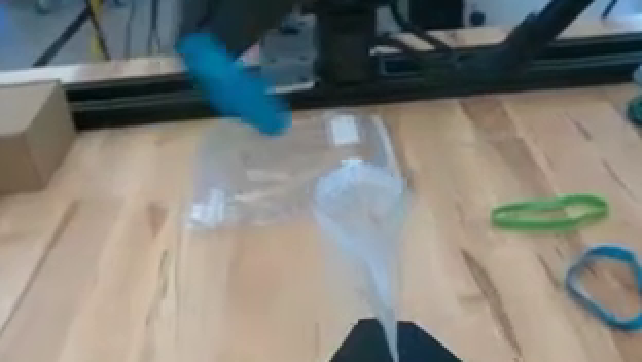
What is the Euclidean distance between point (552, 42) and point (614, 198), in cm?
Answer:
about 24.0 centimeters
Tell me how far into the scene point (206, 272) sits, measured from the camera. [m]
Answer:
about 0.415 meters
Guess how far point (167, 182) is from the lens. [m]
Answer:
about 0.519 meters
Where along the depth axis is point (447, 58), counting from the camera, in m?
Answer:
about 0.626 meters
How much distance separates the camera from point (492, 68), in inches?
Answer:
about 23.7 inches
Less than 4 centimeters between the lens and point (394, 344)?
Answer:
no
